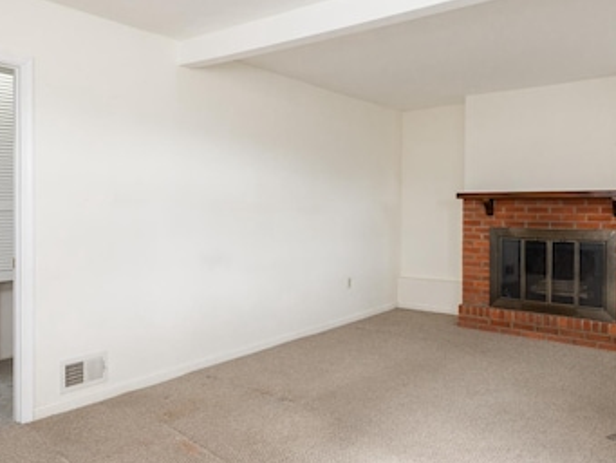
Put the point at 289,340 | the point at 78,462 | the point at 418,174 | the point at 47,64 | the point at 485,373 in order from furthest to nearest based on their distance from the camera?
the point at 418,174 > the point at 289,340 > the point at 485,373 > the point at 47,64 > the point at 78,462

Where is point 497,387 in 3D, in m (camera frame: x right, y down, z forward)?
(1.28, 1.05, 3.83)

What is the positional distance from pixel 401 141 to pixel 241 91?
106 inches

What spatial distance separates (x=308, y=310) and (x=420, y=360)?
1.29 metres

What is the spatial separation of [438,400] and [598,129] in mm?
3136

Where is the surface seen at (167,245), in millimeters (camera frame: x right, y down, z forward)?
(-999, 92, 4033)

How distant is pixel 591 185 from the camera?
5.19 meters

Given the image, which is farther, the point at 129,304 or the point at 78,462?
the point at 129,304

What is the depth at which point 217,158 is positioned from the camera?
4398mm

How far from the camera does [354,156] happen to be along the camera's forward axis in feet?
19.6

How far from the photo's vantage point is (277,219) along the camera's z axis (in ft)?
16.4

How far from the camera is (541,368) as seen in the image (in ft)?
14.1

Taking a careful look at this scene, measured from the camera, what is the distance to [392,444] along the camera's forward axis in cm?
295

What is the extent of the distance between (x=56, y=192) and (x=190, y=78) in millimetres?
1339

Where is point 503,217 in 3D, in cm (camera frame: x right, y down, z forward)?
(197, -14, 563)

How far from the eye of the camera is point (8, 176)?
4.43 m

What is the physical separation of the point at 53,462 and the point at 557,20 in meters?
3.79

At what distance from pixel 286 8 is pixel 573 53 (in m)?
2.33

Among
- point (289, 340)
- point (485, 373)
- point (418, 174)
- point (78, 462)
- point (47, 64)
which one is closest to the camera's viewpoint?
point (78, 462)

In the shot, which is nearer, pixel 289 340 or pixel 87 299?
pixel 87 299

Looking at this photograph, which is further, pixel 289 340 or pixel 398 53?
pixel 289 340

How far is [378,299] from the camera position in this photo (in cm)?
639

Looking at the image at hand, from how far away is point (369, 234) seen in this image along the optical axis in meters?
6.22
